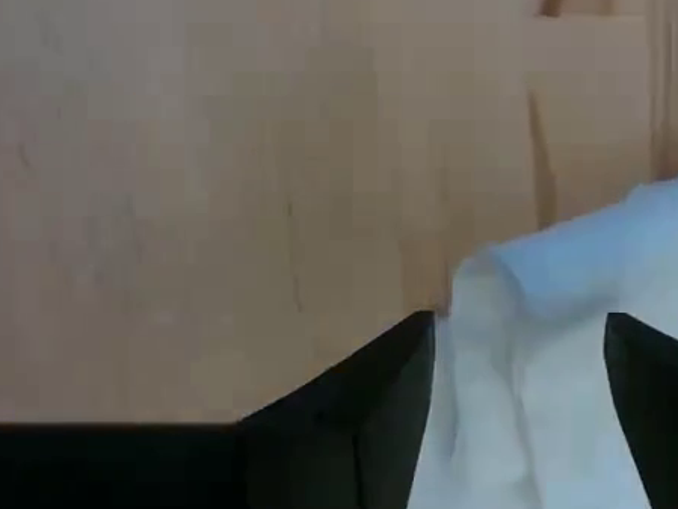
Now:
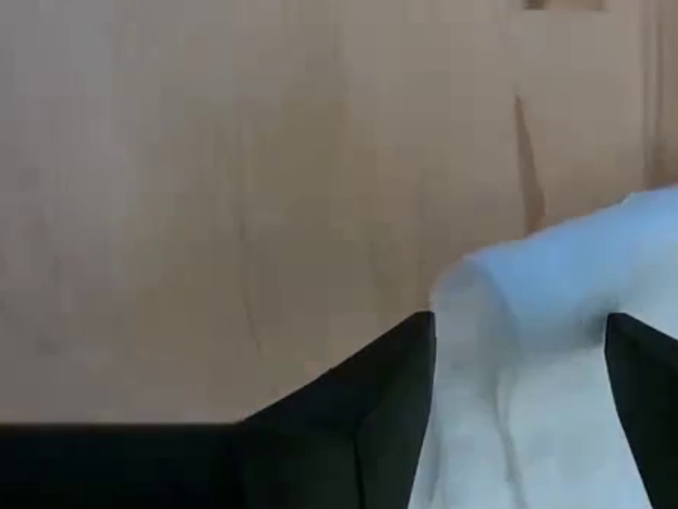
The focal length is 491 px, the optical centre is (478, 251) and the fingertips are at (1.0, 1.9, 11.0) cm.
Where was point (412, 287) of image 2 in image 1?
[437, 268]
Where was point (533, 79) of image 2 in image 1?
[545, 74]
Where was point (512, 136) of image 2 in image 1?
[526, 128]
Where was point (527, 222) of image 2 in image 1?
[540, 208]
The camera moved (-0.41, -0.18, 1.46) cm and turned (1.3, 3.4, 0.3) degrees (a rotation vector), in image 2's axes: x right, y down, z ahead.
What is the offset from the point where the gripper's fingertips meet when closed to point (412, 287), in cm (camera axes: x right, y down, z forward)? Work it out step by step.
Match in image 1: (437, 268)
Lens distortion: small
Without the rotation = (437, 268) rotated by (-1.3, -3.4, -0.3) degrees = (408, 280)
Parallax in y = 280 − 287 = -7 px, too small to triangulate
Depth ≈ 13.8 cm
Right of the camera = (x − centre x) × depth ÷ focal length = (412 − 478) × 13.8 ÷ 491 = -1.9 cm
Down from the camera = (y − centre y) × depth ÷ focal length = (287 − 251) × 13.8 ÷ 491 = 1.0 cm
Offset = (right, down, depth) − fingertips = (-1.9, 1.0, 13.8) − (1.0, 1.9, 11.0) = (-2.9, -0.9, 2.8) cm
Is that point where the fingertips would close? no
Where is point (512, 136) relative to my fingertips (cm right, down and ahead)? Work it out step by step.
Match in image 1: (526, 128)
Lens distortion: small
Without the rotation = (526, 128) rotated by (-1.3, -3.4, -0.3) degrees = (496, 140)
Parallax in x = 496 − 512 = -16 px
Pixels from centre = 496 − 478 = 18 px
Depth = (focal length × move right − pixels from centre × move ahead) ÷ parallax = (491 × (-0.41) − 18 × 1.46) ÷ (-16) = (-201.31 − 26.28) ÷ (-16) = -227.59 ÷ (-16) = 14.2 cm
Right of the camera = (x − centre x) × depth ÷ focal length = (512 − 478) × 14.2 ÷ 491 = 1.0 cm
Down from the camera = (y − centre y) × depth ÷ focal length = (136 − 251) × 14.2 ÷ 491 = -3.3 cm
Offset = (right, down, depth) − fingertips = (1.0, -3.3, 14.2) − (1.0, 1.9, 11.0) = (0.0, -5.2, 3.2) cm
Is that point where the fingertips would close? no
